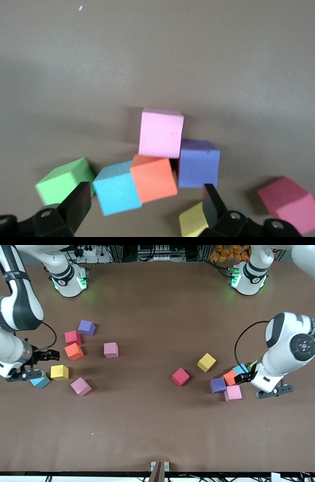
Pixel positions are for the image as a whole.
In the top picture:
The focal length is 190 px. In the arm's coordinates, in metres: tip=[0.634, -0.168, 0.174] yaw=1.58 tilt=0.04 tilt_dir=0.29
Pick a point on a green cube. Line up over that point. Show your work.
Green cube: pixel (64, 180)
Going straight down, the gripper lands at: (151, 152)
Offset right in the picture ≈ -0.133 m
Offset up in the picture ≈ -0.043 m
Picture right, in the arm's axes = (cos(yaw), sin(yaw)) = (cos(1.58), sin(1.58)) = (-0.009, 1.000)
Picture up, in the arm's axes = (-sin(yaw), cos(yaw)) = (-1.000, -0.009)
Move = offset right × picture right + offset up × picture up = -0.133 × (-0.009, 1.000) + (-0.043) × (-1.000, -0.009) = (0.044, -0.133) m
New position = tip + move = (0.634, -0.168) + (0.044, -0.133) = (0.678, -0.301) m
Distance to move = √(0.044² + (-0.133)²) = 0.140 m
Lined up before the move (within 0.02 m)? 0.140 ≥ 0.02, so no
